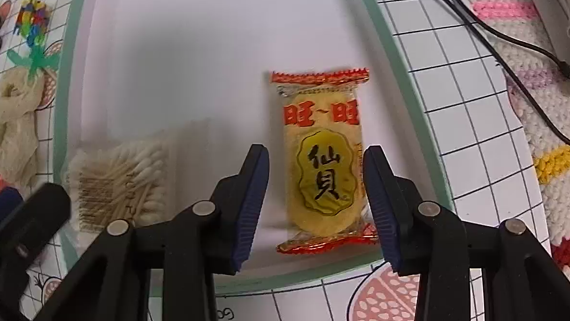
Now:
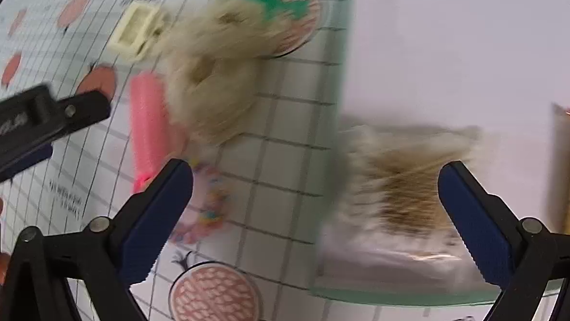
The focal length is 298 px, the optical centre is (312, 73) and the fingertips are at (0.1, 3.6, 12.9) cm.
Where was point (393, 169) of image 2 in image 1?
[86, 181]
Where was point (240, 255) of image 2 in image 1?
[58, 267]
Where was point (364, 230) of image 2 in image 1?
[77, 231]
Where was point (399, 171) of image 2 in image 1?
[89, 181]
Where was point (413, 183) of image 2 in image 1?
[99, 190]
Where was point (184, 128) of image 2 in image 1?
[5, 181]
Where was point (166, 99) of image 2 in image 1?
out of view
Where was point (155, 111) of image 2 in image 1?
out of view
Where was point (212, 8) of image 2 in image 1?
[0, 85]
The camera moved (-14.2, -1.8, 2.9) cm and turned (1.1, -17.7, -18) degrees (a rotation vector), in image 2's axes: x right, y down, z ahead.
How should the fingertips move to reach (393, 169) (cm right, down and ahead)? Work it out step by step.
In image 1: (86, 181)
Lens distortion: too large to triangulate
Estimated depth: about 13.6 cm
Right of the camera: about 3.9 cm
Down from the camera: about 4.7 cm
From the fingertips = (right, down, depth) - fingertips = (3.9, 4.7, 13.6) - (0.1, 3.6, 12.9) = (3.8, 1.1, 0.7) cm
If I closed now, would that point be between the fingertips? maybe
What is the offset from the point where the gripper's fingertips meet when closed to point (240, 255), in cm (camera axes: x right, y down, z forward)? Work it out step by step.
In image 1: (58, 267)
Lens distortion: too large to triangulate
Estimated depth: about 15.5 cm
Right of the camera: about -4.4 cm
Down from the camera: about 11.2 cm
From the fingertips = (right, down, depth) - fingertips = (-4.4, 11.2, 15.5) - (0.1, 3.6, 12.9) = (-4.5, 7.6, 2.6) cm
If I closed now, would that point be between the fingertips? no
